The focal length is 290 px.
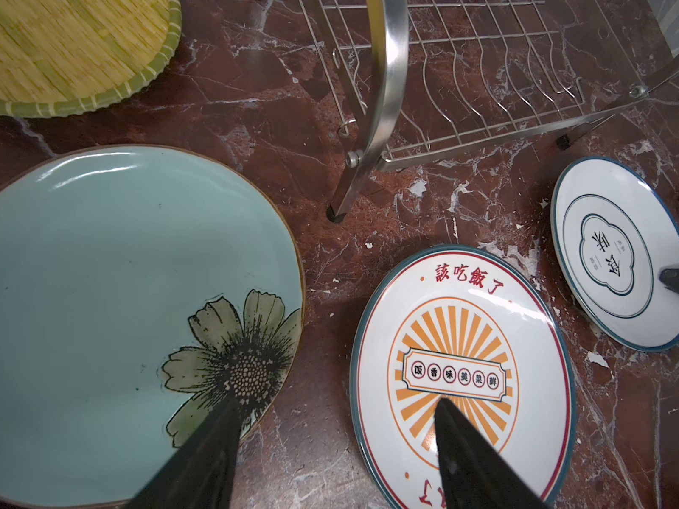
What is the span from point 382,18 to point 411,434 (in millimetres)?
240

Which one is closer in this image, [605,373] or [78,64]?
[78,64]

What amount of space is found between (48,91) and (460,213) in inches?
13.20

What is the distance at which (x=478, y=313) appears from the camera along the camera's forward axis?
0.256 meters

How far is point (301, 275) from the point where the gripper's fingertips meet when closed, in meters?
0.115

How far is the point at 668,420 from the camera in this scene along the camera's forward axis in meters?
0.293

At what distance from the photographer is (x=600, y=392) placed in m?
0.278

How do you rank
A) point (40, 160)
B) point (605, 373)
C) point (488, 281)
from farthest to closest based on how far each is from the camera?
1. point (605, 373)
2. point (488, 281)
3. point (40, 160)

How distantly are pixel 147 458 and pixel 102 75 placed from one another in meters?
0.240

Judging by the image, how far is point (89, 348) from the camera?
0.564ft

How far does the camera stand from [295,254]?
20.3cm

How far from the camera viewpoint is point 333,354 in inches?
8.62

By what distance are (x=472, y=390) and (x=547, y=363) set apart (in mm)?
76

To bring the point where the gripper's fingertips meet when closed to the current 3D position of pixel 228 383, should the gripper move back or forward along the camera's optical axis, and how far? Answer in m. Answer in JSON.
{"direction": "forward", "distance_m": 0.092}

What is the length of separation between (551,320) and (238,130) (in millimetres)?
313

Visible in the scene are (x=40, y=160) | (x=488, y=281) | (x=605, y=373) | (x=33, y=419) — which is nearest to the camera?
(x=33, y=419)

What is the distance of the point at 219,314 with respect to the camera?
0.195m

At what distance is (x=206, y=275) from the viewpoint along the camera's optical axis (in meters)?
0.199

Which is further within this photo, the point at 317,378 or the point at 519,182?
the point at 519,182

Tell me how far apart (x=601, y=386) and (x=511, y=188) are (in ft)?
0.667

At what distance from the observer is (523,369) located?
0.829 feet

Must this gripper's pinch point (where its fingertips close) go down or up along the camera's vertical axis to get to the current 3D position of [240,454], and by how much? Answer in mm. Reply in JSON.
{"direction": "down", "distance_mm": 72}

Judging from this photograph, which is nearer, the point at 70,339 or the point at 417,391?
the point at 70,339

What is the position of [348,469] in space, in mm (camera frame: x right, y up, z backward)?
(6, -143, -203)

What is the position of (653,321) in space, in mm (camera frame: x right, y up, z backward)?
(342, -68, -309)

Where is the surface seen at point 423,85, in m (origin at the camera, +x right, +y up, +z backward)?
(0.092, 0.172, -0.309)

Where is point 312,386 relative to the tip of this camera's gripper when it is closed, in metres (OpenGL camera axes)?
(-0.019, -0.040, -0.115)
